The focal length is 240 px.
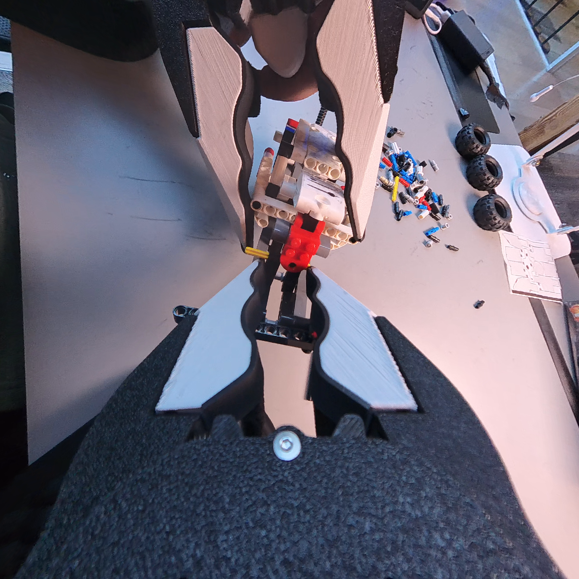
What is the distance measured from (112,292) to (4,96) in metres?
0.22

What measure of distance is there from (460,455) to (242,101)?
0.511 feet

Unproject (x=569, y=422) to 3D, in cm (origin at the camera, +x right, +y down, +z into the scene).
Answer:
(39.0, 18.5, 33.8)

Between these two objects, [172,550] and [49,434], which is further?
[49,434]

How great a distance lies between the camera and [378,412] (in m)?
0.06

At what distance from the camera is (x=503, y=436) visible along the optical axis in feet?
0.95

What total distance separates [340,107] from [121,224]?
18.3 cm

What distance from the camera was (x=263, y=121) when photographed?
0.889ft

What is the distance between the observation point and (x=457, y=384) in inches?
11.11

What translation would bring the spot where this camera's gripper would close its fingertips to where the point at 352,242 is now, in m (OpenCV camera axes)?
(0.040, -0.016, 0.003)

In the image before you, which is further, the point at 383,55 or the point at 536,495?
the point at 536,495

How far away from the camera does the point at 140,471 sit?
0.05 m

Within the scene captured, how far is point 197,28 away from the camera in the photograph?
0.10 meters

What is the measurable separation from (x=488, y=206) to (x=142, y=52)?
0.46 m

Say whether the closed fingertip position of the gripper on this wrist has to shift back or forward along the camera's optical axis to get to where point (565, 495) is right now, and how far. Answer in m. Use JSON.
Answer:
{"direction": "forward", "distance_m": 0.149}

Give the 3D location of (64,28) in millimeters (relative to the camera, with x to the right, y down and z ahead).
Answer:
(-190, -221, 205)

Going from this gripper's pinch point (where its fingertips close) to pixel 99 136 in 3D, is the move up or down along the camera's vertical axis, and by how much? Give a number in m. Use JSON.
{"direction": "up", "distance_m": 0.115}

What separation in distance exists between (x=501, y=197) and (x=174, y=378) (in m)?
0.48

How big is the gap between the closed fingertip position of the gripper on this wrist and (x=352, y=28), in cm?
11.0

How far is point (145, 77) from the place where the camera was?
0.23m

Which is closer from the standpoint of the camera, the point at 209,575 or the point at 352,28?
the point at 209,575

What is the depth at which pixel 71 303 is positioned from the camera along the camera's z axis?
0.568 ft

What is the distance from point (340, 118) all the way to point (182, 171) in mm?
169

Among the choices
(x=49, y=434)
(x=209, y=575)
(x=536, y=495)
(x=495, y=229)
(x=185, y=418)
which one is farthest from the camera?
(x=495, y=229)

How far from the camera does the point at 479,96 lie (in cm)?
47.0

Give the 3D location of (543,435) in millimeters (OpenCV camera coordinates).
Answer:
(327, 188, 313)

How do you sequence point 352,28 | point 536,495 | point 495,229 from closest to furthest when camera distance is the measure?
point 352,28 → point 536,495 → point 495,229
